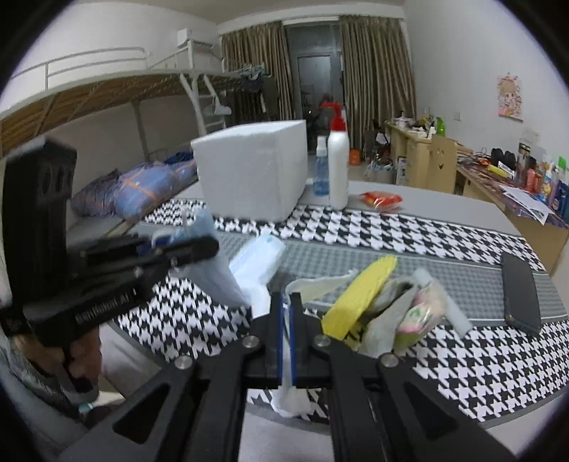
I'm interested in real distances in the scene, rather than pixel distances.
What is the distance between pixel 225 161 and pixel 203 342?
0.279 meters

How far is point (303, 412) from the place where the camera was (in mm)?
135

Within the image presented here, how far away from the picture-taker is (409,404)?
0.043 metres

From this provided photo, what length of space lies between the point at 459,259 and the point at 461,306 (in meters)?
0.099

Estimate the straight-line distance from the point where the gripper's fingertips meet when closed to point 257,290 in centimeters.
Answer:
6.7

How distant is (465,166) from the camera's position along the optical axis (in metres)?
0.687

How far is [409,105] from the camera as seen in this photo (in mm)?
2578

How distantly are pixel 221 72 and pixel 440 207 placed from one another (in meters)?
2.596

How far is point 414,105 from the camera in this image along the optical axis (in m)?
2.544

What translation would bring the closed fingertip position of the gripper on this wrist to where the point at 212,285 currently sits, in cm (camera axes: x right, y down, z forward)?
(-6.0, -0.1, 3.8)

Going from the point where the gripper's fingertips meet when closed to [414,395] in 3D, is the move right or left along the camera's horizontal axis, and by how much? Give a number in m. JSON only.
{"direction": "right", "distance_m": 0.041}

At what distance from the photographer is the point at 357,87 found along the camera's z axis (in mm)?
2734

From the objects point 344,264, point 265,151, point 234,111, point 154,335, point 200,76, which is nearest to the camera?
point 154,335

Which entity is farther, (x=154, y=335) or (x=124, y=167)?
(x=124, y=167)

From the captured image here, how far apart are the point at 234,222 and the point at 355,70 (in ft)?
12.166

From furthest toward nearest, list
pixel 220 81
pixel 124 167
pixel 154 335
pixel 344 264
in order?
1. pixel 220 81
2. pixel 124 167
3. pixel 344 264
4. pixel 154 335

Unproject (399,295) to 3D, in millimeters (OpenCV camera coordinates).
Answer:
(99, 46, 166)

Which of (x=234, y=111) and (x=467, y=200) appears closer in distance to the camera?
(x=467, y=200)

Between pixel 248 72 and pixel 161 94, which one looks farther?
pixel 248 72

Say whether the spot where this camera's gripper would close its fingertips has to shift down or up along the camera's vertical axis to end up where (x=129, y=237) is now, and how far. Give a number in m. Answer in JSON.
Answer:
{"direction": "up", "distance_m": 0.040}

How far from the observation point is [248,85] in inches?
93.00

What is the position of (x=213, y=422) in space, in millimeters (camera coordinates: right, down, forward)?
(-19, 48, 41)

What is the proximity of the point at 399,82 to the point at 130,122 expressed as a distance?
3892 mm

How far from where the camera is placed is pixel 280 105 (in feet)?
10.709

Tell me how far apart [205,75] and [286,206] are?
7.189ft

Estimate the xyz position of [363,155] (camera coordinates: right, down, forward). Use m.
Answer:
(1.288, -1.425, 3.206)

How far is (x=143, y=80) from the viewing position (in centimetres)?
114.0
